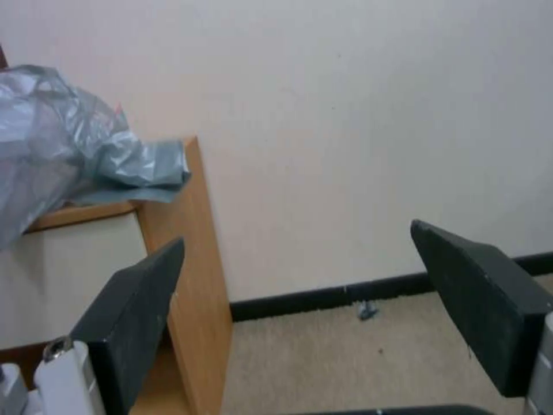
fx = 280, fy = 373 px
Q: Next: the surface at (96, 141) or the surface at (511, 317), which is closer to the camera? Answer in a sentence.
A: Weighing the surface at (96, 141) against the surface at (511, 317) for camera distance, the nearer is the surface at (511, 317).
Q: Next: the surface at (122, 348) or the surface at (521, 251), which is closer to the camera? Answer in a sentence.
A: Weighing the surface at (122, 348) against the surface at (521, 251) for camera distance, the nearer is the surface at (122, 348).
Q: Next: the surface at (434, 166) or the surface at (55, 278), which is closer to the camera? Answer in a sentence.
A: Weighing the surface at (434, 166) against the surface at (55, 278) for camera distance, the nearer is the surface at (55, 278).
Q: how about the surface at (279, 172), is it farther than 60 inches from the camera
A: no
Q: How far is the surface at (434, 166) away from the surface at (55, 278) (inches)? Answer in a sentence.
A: The estimated distance from the surface at (55, 278) to the surface at (434, 166) is 33.9 inches.
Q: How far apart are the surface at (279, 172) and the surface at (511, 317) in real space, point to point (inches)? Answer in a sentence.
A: In the real scene, the surface at (279, 172) and the surface at (511, 317) are separated by 27.2 inches, point to point.
